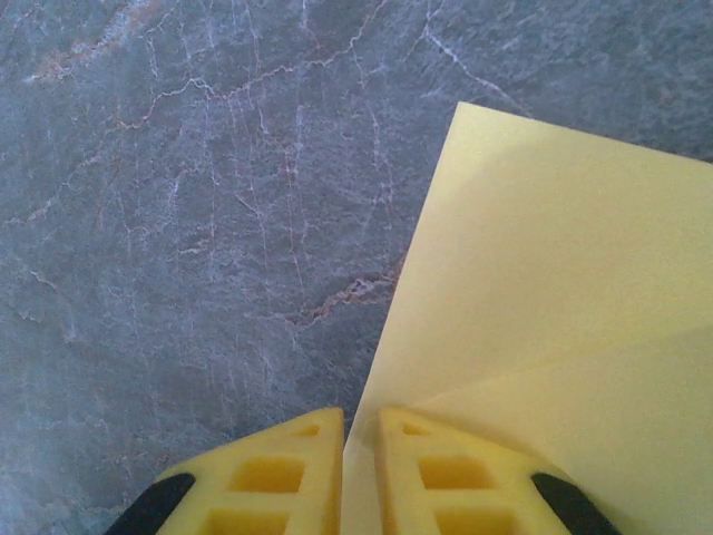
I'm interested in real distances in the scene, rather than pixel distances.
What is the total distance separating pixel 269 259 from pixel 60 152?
113 mm

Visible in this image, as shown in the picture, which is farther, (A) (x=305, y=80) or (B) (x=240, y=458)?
(A) (x=305, y=80)

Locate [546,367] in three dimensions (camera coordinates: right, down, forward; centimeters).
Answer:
(3.1, 1.7, 7.2)

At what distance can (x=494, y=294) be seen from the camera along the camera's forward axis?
0.076 m

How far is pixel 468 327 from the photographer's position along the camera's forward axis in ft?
0.260

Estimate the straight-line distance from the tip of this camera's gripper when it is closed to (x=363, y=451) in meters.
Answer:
0.007

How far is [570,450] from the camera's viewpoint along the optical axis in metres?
0.071

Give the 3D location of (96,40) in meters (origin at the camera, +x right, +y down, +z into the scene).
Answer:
(-0.087, -0.073, 0.142)

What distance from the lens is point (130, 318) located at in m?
0.147

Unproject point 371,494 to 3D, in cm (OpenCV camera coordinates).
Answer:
(0.2, 5.1, 9.6)

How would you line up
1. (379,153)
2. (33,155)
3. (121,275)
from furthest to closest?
(33,155)
(121,275)
(379,153)

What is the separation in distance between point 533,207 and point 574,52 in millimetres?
25

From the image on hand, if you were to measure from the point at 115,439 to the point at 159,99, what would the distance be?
0.123 m

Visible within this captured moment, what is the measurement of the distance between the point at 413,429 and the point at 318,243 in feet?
0.146

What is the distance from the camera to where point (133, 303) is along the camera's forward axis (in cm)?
14.5

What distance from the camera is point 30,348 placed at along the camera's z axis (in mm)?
196

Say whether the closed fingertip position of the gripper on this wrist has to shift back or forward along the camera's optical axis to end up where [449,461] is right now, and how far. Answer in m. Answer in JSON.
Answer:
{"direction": "back", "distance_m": 0.023}

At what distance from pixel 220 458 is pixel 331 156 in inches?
2.45

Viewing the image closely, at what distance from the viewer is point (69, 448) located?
184 millimetres

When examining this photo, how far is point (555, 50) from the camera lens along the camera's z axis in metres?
0.069

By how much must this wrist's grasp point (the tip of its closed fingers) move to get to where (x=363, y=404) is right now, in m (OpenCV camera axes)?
(0.000, -0.004, 0.002)

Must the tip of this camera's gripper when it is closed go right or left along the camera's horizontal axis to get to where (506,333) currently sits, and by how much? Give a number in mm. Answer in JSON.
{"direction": "right", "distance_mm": 25}

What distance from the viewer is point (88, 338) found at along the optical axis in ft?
0.540

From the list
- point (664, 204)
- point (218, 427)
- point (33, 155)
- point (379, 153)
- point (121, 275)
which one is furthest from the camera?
point (33, 155)

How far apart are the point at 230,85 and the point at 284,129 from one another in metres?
0.023

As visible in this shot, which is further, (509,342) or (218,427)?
(218,427)

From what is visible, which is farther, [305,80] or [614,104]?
[305,80]
